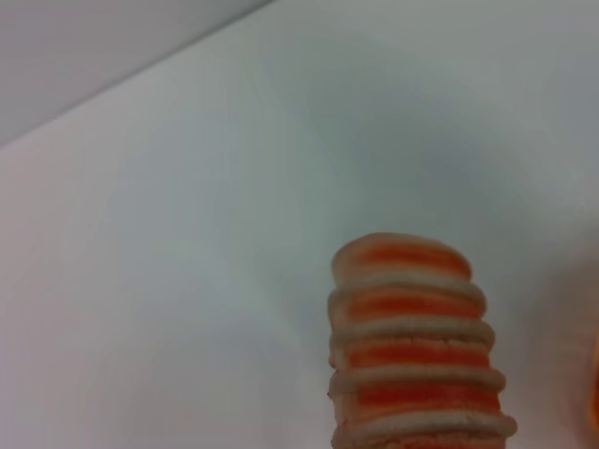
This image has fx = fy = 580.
closer: the point at [142, 369] or the point at [81, 181]	the point at [142, 369]
viewer distance to the point at [579, 227]	33.5 centimeters
the point at [163, 296] distance from viewpoint	29.7 centimeters
the point at [244, 436] camera depth	26.9 centimeters
measured depth of the point at [558, 374]	29.4 centimeters
range the point at [558, 374] to the point at [45, 91]	32.7 centimeters
depth of the point at [45, 91]	34.9 centimeters
